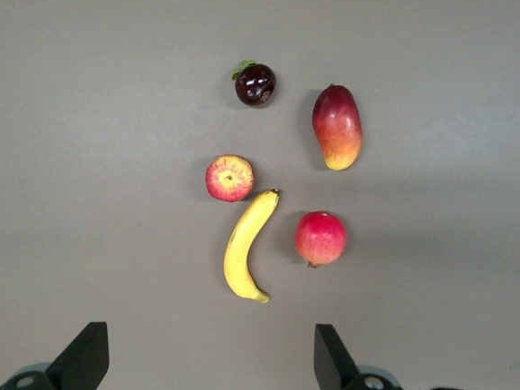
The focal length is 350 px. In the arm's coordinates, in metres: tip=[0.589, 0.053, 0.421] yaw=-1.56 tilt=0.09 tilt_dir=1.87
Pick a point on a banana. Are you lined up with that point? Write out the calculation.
Banana: pixel (236, 273)
Where the gripper would land: (248, 219)
Offset right in the image ≈ -0.020 m
Offset up in the image ≈ -0.088 m
Image right, in the arm's axes = (cos(yaw), sin(yaw)) = (cos(-1.56), sin(-1.56)) = (0.011, -1.000)
Image up, in the arm's axes = (-sin(yaw), cos(yaw)) = (1.000, 0.011)
Move = offset right × image right + offset up × image up = -0.020 × (0.011, -1.000) + (-0.088) × (1.000, 0.011) = (-0.088, 0.019) m
Goal = tip + move = (0.589, 0.053) + (-0.088, 0.019) = (0.501, 0.072) m
Distance to move = √((-0.088)² + 0.019²) = 0.090 m
Lined up (within 0.02 m)? 0.090 ≥ 0.02, so no
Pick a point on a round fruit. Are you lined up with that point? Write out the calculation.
Round fruit: pixel (255, 80)
Where the gripper would land: (248, 219)
Offset right in the image ≈ 0.014 m
Offset up in the image ≈ 0.206 m
Image right, in the arm's axes = (cos(yaw), sin(yaw)) = (cos(-1.56), sin(-1.56)) = (0.011, -1.000)
Image up, in the arm's axes = (-sin(yaw), cos(yaw)) = (1.000, 0.011)
Move = offset right × image right + offset up × image up = 0.014 × (0.011, -1.000) + 0.206 × (1.000, 0.011) = (0.206, -0.012) m
Goal = tip + move = (0.589, 0.053) + (0.206, -0.012) = (0.795, 0.041) m
Distance to move = √(0.206² + (-0.012)²) = 0.206 m
Lined up (within 0.02 m)? 0.206 ≥ 0.02, so no
